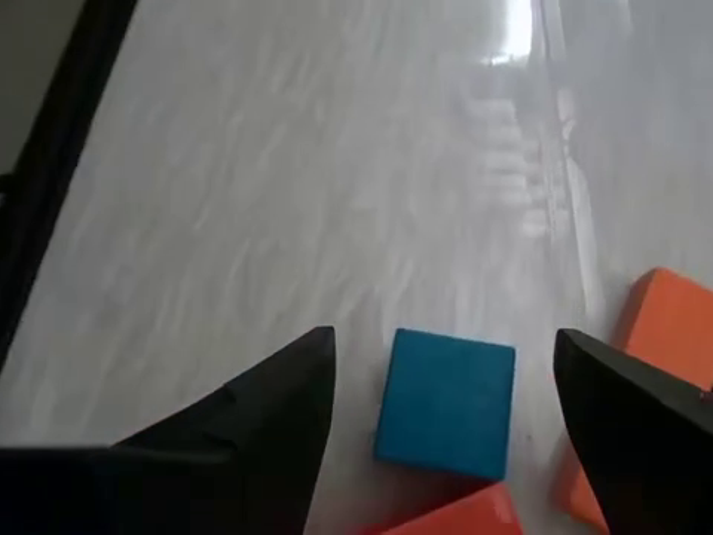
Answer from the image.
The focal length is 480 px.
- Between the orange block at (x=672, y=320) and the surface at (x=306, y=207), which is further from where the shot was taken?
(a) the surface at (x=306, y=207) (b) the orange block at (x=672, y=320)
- (a) the surface at (x=306, y=207)
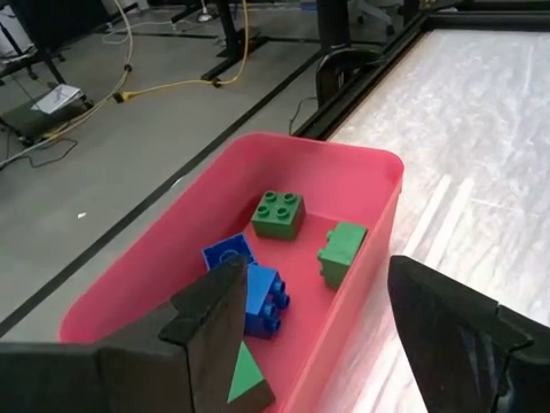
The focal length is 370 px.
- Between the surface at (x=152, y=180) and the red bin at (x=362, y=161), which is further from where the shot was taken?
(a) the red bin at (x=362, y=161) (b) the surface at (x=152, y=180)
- (b) the surface at (x=152, y=180)
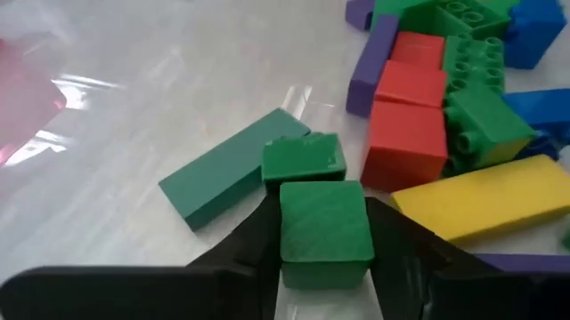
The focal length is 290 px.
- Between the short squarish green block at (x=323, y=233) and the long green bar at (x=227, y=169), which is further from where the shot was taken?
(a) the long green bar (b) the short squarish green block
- (a) the long green bar
